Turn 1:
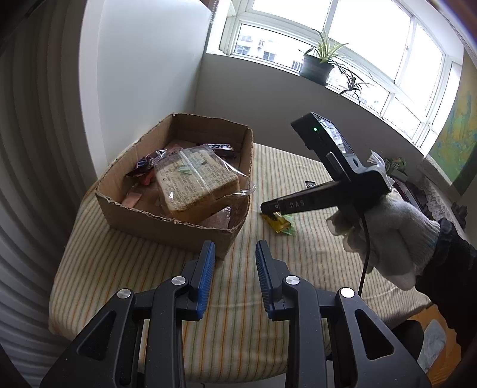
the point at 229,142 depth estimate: 0.367 metres.
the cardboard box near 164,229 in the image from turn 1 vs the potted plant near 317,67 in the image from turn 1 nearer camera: The cardboard box.
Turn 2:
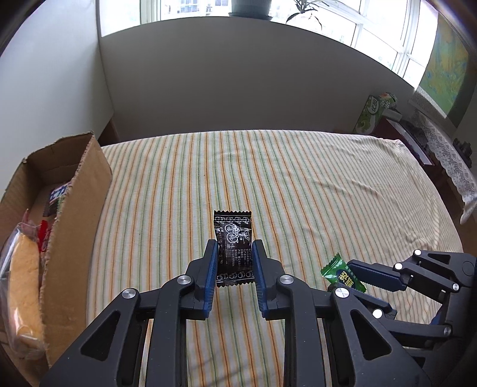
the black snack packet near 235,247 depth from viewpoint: 0.116 metres.
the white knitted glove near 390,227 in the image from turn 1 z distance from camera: 0.128 metres.
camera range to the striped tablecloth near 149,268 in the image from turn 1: 0.176 metres.
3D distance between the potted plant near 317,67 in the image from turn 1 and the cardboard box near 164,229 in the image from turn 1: 0.843 metres.
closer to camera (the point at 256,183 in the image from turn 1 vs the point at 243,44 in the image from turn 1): The point at 256,183 in the image from turn 1.
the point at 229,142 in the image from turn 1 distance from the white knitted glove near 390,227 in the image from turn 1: 0.322 metres.
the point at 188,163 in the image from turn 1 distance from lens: 0.213 metres.
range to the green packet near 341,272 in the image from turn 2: 0.122 metres.
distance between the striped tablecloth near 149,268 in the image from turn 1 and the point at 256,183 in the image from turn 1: 0.223 metres.
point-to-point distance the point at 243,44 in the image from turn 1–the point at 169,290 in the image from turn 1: 1.616 metres.
